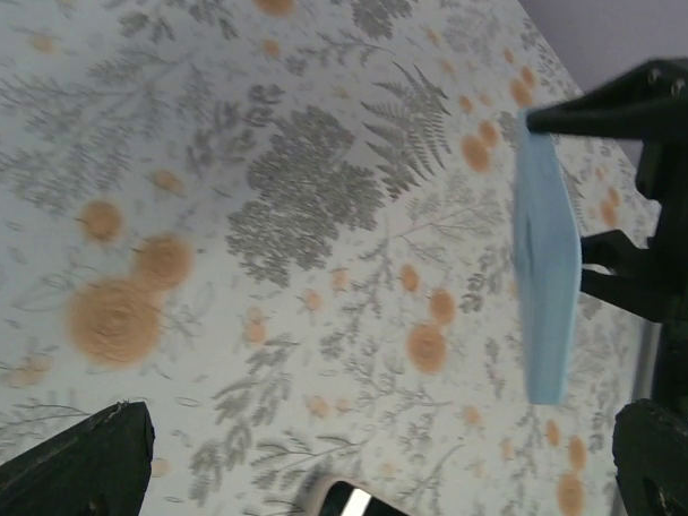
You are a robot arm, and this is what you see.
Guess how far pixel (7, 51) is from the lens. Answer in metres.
Depth: 0.270 metres.
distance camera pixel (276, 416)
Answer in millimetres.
Around 297 millimetres.
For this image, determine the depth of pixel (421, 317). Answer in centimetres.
Looks like 38.5 centimetres.
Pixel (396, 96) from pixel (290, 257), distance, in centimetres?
My estimate is 19.9 centimetres.
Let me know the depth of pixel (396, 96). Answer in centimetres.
Estimated at 44.0 centimetres.
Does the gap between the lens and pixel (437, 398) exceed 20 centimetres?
Yes.
